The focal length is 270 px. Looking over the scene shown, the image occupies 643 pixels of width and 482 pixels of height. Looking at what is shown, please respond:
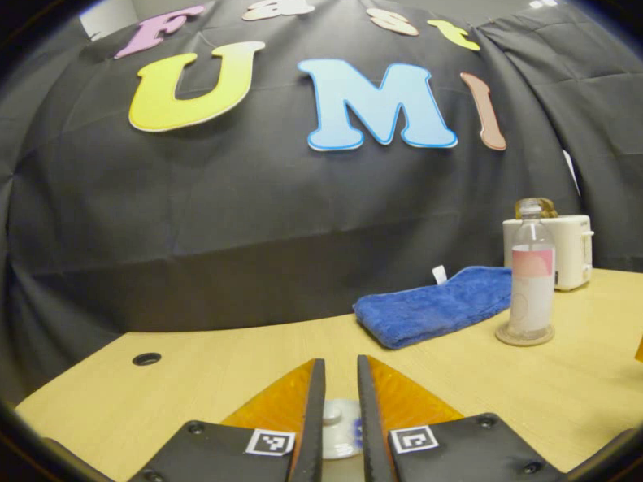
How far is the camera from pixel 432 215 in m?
0.55

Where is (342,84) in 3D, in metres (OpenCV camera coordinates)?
(0.045, -0.427, 0.517)

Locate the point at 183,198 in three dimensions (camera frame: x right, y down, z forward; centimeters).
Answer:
(-28.6, -10.0, 47.6)

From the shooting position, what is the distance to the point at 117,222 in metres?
0.44

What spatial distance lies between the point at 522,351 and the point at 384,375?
0.28m

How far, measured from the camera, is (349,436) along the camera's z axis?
0.241 feet

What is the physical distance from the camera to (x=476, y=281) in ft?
1.58

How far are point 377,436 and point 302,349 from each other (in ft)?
1.18

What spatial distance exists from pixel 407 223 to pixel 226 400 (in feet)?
1.66

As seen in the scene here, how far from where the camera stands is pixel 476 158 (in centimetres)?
56.3

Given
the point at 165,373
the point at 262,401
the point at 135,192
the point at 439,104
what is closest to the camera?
the point at 262,401

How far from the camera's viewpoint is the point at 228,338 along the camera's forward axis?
467 millimetres

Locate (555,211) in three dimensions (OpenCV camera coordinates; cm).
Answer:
(54.1, -8.3, 41.4)

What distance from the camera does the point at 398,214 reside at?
0.54 meters

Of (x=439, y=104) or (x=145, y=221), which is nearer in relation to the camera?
(x=145, y=221)

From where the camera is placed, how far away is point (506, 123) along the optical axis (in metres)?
0.58

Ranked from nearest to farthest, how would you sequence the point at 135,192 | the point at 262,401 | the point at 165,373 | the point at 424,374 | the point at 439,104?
the point at 262,401 < the point at 424,374 < the point at 165,373 < the point at 135,192 < the point at 439,104

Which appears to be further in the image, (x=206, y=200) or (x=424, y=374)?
(x=206, y=200)

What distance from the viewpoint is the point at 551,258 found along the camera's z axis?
0.23 meters

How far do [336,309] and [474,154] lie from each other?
0.57 meters

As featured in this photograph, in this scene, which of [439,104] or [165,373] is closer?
[165,373]

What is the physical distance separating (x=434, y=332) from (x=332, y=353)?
164 mm

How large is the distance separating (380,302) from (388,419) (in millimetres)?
409
